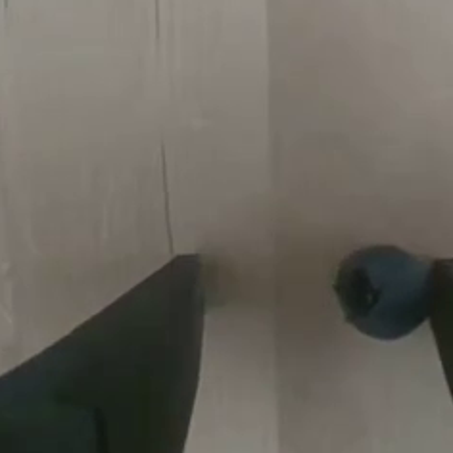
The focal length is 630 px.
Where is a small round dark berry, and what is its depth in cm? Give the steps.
Location: (381, 292)
Opposite edges: (334, 289), (428, 295)
Span in pixels = √((428 - 334)² + (295 - 289)²) = 94 px
True span ≈ 1.4 cm
Distance from the camera = focal length · true span / span in pixels = 630 · 1.4 / 94 = 9.4 cm
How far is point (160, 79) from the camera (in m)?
0.09
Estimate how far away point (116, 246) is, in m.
0.10
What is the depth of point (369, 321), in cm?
9.5
